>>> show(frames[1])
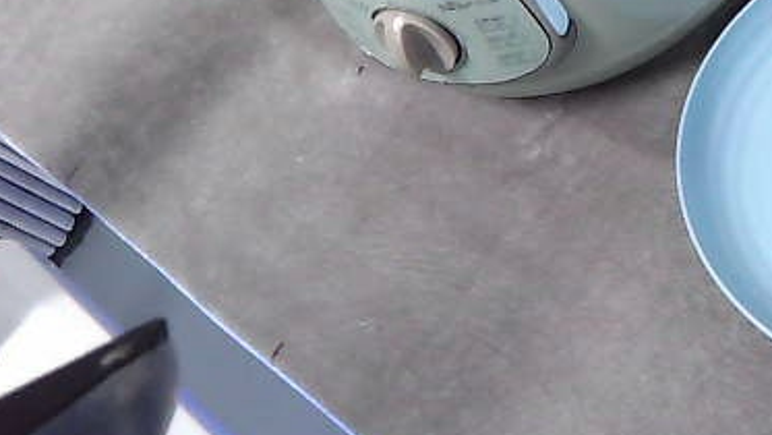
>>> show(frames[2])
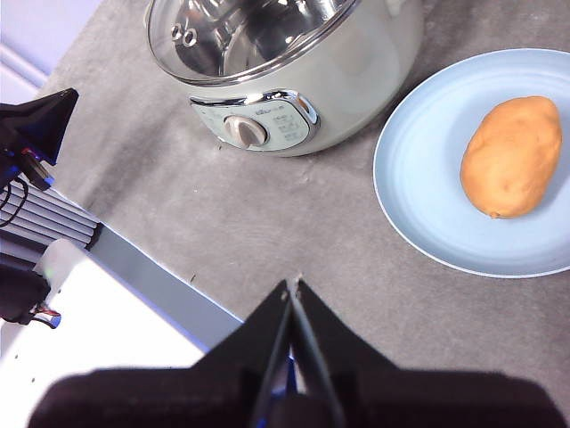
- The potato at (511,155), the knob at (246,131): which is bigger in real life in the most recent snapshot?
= potato
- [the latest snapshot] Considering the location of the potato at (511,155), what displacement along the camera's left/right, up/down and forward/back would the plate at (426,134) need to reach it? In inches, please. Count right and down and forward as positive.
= [+1.1, +1.3, -3.6]
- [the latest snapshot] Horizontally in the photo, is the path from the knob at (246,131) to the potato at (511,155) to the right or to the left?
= right
